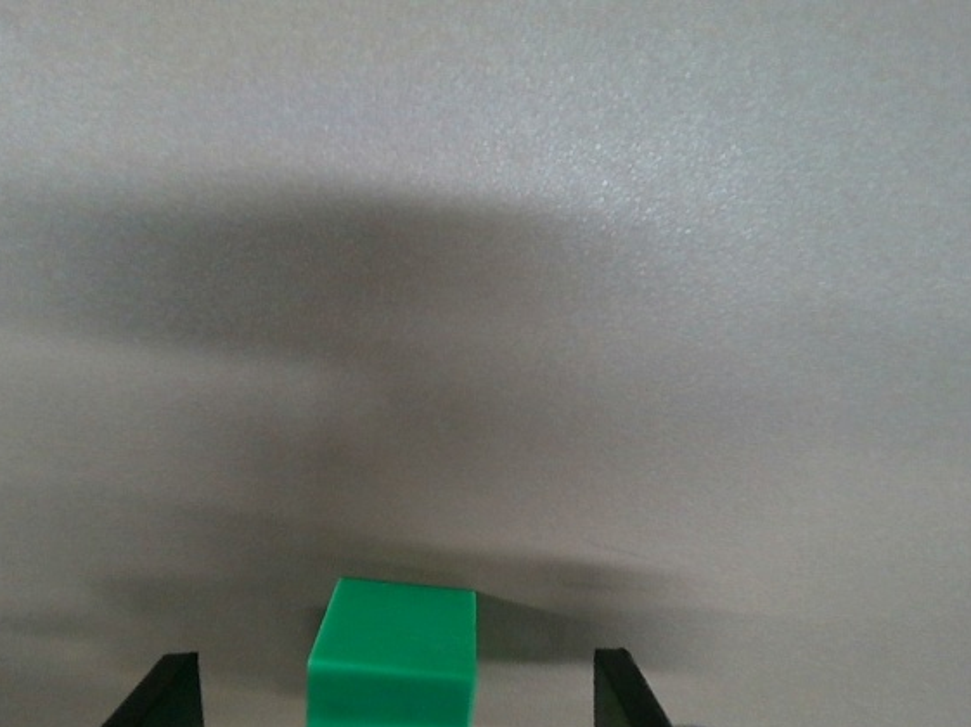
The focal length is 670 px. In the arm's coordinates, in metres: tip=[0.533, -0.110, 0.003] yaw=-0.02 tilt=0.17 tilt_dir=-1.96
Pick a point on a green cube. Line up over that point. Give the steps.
Green cube: pixel (393, 656)
Going straight down, the gripper lands at: (398, 661)
Error right in the image: about 0.002 m
Error up in the image: about 0.014 m
Image right, in the arm's axes = (cos(yaw), sin(yaw)) = (cos(-0.02), sin(-0.02)) = (1.000, -0.020)
Image up, in the arm's axes = (-sin(yaw), cos(yaw)) = (0.020, 1.000)
Move = error right * image right + error up * image up = 0.002 * (1.000, -0.020) + 0.014 * (0.020, 1.000) = (0.002, 0.014) m
Goal = tip + move = (0.533, -0.110) + (0.002, 0.014) = (0.535, -0.096) m
Distance to move = sqrt(0.002^2 + 0.014^2) = 0.014 m
Lined up before the move (within 0.02 m)? 0.014 < 0.02, so yes
